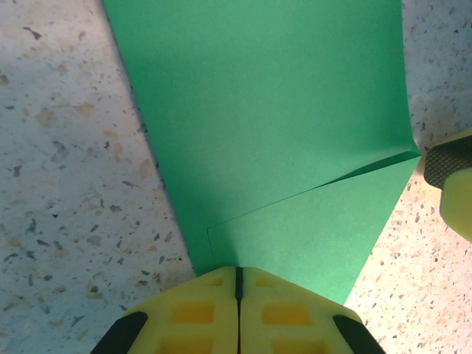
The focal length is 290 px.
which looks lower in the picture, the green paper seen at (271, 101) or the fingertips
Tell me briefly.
The fingertips are lower in the picture.
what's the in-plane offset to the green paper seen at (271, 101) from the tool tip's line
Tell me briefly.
0.9 cm to the right and 5.3 cm up, roughly.
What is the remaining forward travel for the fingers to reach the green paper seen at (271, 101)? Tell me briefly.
2.4 cm in the pointing direction.
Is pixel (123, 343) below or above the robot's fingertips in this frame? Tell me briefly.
Pixel (123, 343) appears below the robot's fingertips in the frame.
